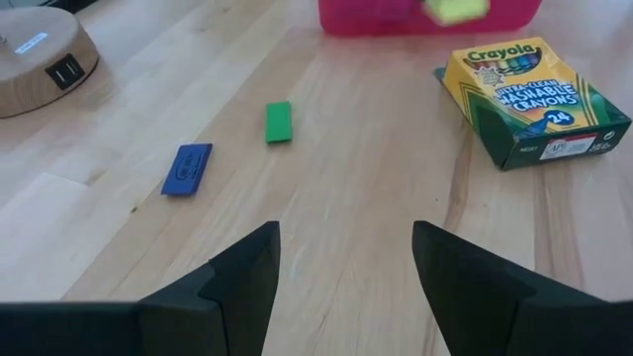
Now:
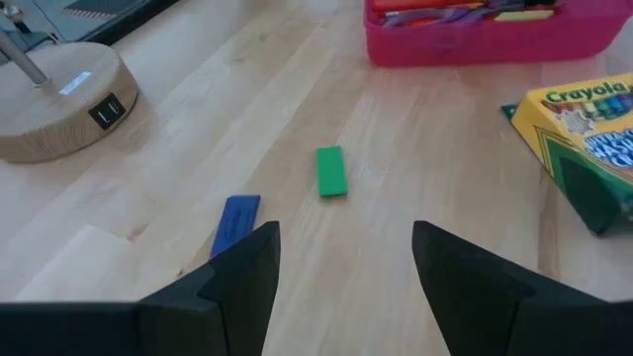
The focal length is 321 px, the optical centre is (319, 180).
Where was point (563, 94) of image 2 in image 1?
[482, 54]
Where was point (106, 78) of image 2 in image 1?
[64, 39]
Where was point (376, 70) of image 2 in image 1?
[328, 40]
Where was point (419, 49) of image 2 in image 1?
[366, 19]
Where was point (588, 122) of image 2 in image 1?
[500, 76]
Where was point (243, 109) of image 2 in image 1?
[201, 72]
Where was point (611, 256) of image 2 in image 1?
[510, 184]
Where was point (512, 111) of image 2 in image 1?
[443, 71]
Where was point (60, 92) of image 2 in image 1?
[16, 51]
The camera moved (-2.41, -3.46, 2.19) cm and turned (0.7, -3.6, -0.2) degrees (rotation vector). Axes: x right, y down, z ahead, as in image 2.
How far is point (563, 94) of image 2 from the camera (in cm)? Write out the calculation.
In image 1: (482, 54)
Lens distortion: small
Without the rotation = (482, 54) rotated by (-0.7, 3.6, 0.2) degrees = (508, 55)
Disparity in x = 508 - 563 = -55 px
Pixels from centre = 508 - 319 = 189 px
Depth = (focal length × move right - pixels from centre × move ahead) / disparity = (321 × (-2.41) - 189 × 2.19) / (-55) = (-773.61 - 413.91) / (-55) = -1187.52 / (-55) = 21.6 cm
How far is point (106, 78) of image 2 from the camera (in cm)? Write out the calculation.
In image 1: (64, 39)
Lens distortion: small
Without the rotation = (64, 39) rotated by (-0.7, 3.6, 0.2) degrees = (97, 49)
Disparity in y = 49 - 78 = -29 px
Pixels from centre = 49 - 180 = -131 px
Depth = (focal length × move down - pixels from centre × move ahead) / disparity = (321 × (-3.46) - (-131) × 2.19) / (-29) = (-1110.66 - (-286.89)) / (-29) = -823.77 / (-29) = 28.4 cm
